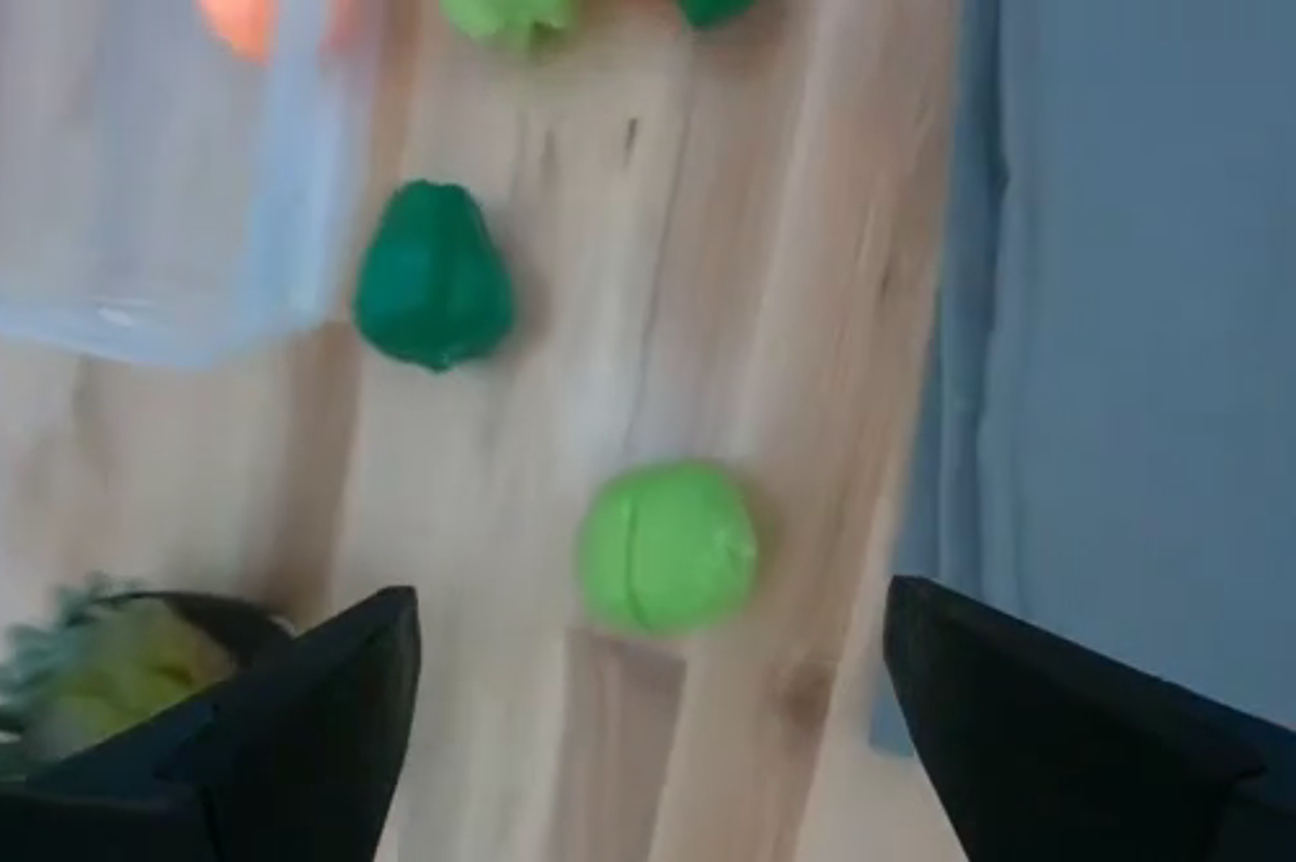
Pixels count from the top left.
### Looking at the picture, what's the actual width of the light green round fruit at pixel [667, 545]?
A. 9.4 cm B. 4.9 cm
B

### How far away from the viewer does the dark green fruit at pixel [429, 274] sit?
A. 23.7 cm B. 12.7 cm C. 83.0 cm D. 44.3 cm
A

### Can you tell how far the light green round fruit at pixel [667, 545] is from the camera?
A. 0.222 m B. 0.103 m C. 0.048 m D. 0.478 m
A

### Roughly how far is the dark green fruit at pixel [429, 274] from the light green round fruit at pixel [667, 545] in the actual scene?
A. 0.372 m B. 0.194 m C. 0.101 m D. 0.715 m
C

